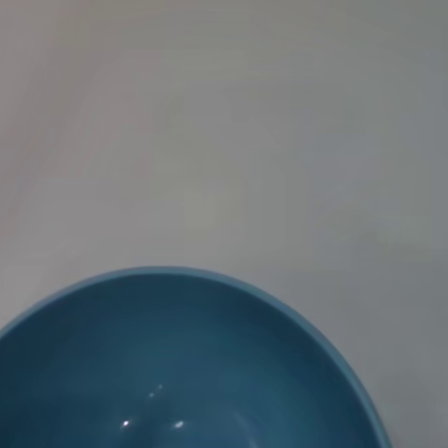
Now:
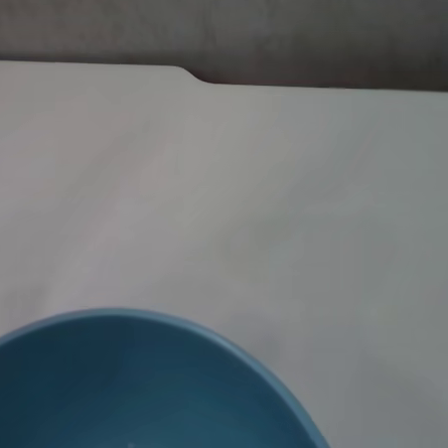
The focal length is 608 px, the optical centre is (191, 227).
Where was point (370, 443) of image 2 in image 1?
[206, 230]
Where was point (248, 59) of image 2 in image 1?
out of view
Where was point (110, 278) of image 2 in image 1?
out of view
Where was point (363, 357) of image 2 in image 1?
[206, 154]
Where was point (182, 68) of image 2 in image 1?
out of view
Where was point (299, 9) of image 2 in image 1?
out of view
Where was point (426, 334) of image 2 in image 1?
[266, 126]
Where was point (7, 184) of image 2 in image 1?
out of view
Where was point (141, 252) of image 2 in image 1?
out of view
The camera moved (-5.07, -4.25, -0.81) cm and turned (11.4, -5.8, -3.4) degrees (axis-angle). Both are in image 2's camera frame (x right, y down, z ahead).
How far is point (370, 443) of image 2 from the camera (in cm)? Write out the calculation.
Match in image 1: (206, 230)
Lens distortion: small
With the camera's turn undone = (206, 230) rotated by (-11.4, 5.8, 3.4) degrees = (265, 356)
Parallax in x = 265 - 370 = -105 px
Pixels from centre = 265 - 191 = 74 px
Depth = (focal length · move right - pixels from centre · move ahead) / parallax = (608 · (-5.07) - 74 · (-0.81)) / (-105) = (-3082.56 - (-59.94)) / (-105) = -3022.62 / (-105) = 28.8 cm
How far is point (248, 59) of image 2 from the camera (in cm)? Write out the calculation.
Match in image 1: out of view, so can't triangulate
Depth ≈ 53.7 cm
